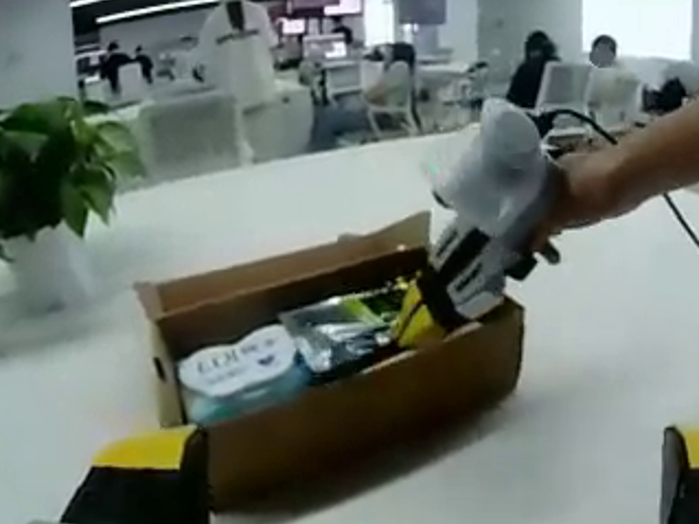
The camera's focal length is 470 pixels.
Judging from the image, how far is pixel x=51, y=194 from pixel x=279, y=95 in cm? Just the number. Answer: 271.7
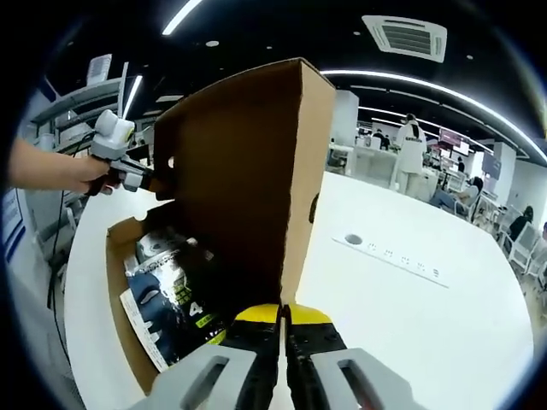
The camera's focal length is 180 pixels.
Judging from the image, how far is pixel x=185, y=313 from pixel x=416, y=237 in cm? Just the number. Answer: 53.7
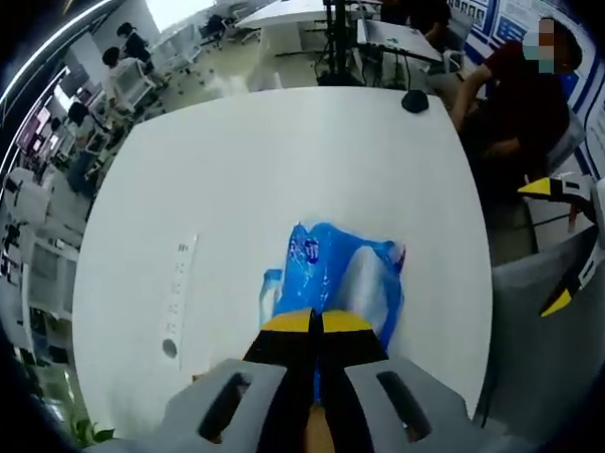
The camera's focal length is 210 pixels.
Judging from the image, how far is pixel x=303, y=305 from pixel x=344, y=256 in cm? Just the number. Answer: 3.9
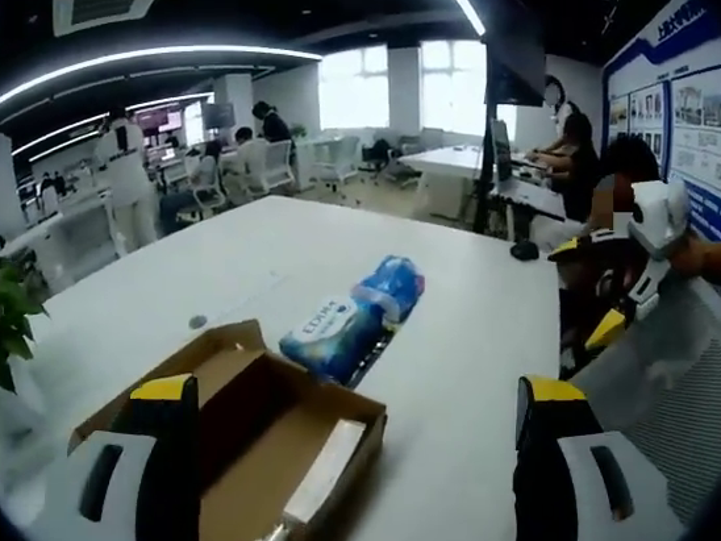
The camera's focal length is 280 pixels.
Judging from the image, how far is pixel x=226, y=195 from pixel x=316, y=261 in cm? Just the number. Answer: 301.8
